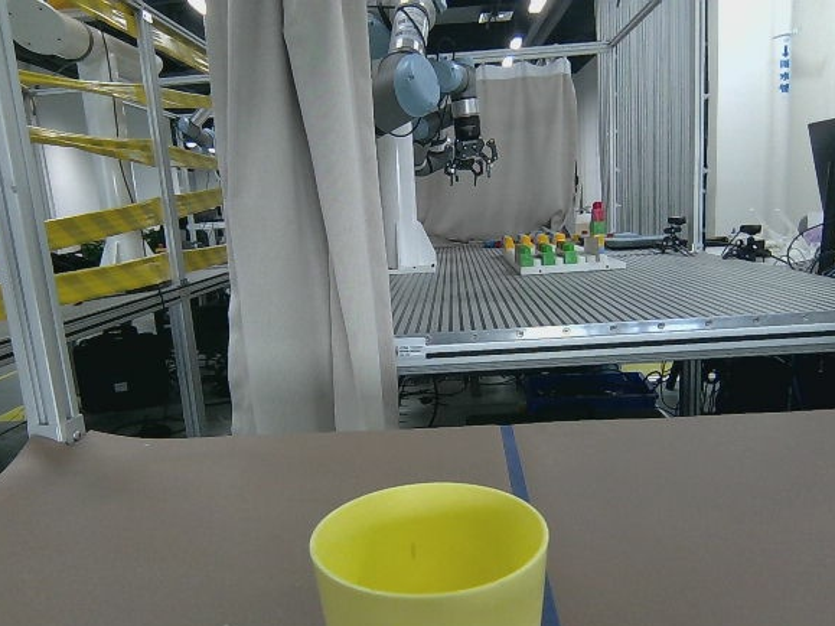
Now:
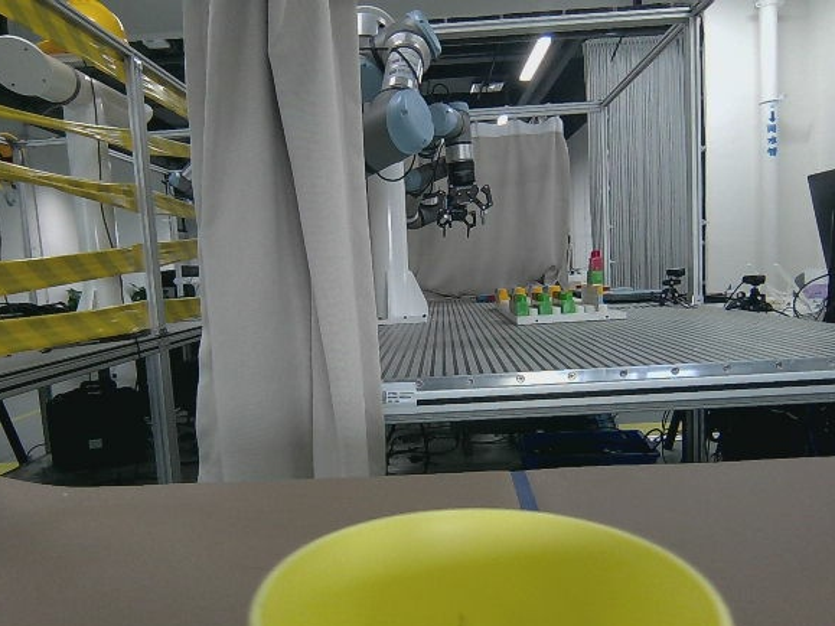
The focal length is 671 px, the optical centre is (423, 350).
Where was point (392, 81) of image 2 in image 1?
[400, 43]
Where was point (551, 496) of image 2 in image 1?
[533, 449]
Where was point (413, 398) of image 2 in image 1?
[422, 352]
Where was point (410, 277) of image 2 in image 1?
[418, 228]
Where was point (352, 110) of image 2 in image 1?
[363, 84]
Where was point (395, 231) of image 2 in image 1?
[404, 184]
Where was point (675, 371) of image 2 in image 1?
[661, 326]
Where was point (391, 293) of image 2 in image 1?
[400, 244]
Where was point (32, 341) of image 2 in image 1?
[67, 296]
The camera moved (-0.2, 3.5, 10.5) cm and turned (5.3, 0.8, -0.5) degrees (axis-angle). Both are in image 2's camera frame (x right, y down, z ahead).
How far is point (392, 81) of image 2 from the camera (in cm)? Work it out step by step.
In image 1: (400, 43)
Lens distortion: small
Without the rotation = (400, 43) rotated by (-5.3, -0.8, 0.5) degrees = (394, 115)
Parallax in y = 115 - 81 = 34 px
Pixels from centre = 115 - 350 = -235 px
Depth = (focal length * move down - pixels from centre * move ahead) / parallax = (671 * 3.5 - (-235) * 10.5) / 34 = (2348.5 - (-2467.5)) / 34 = 4816 / 34 = 141.6 cm
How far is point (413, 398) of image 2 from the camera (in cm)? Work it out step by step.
In image 1: (422, 352)
Lens distortion: small
Without the rotation = (422, 352) rotated by (-5.3, -0.8, 0.5) degrees = (412, 414)
Parallax in y = 414 - 398 = 16 px
Pixels from centre = 414 - 350 = 64 px
Depth = (focal length * move down - pixels from centre * move ahead) / parallax = (671 * 3.5 - 64 * 10.5) / 16 = (2348.5 - 672) / 16 = 1676.5 / 16 = 104.8 cm
